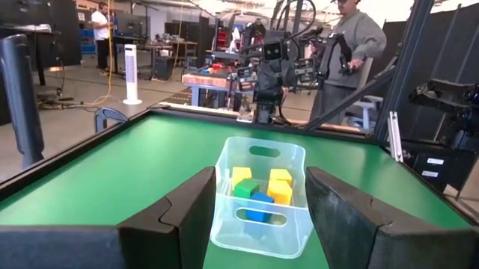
Tell me how far into the scene the yellow cube near column 278, row 174 sits, measured from the camera. Answer in millimetres.

427 mm.

how far do the fingers have to go forward to get to the yellow block near column 280, row 190
Answer in millimetres.

229 mm.

How far is the yellow block near column 280, row 190 displaced sideways from the gripper fingers, in millimetres?

50 mm right.

I need to center on the yellow cube near column 278, row 174. Shift left or right?

Right.

how far up or down should you move the gripper, in its own frame, to line up on the yellow block near column 280, row 190, in millimetres?

152 mm down.

Required end-effector translation to the small green block near column 247, row 187, in millimetres?

1 mm left, 145 mm down, 228 mm forward.

